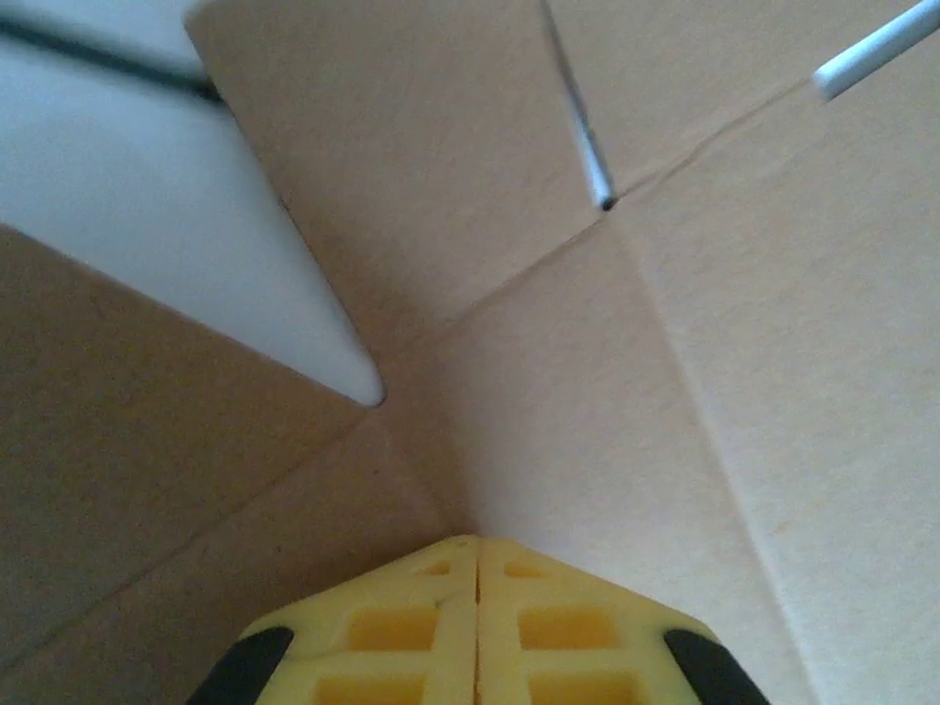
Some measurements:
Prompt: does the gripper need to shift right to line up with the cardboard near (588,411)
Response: Yes.

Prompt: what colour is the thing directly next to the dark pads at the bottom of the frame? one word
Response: Yellow

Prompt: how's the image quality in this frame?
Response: Slightly soft and grainy

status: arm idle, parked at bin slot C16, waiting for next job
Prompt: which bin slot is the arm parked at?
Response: Slot C16

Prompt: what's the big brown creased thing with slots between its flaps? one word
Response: Box

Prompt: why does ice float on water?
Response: Ice is less dense than liquid water because its molecules are spaced further apart.

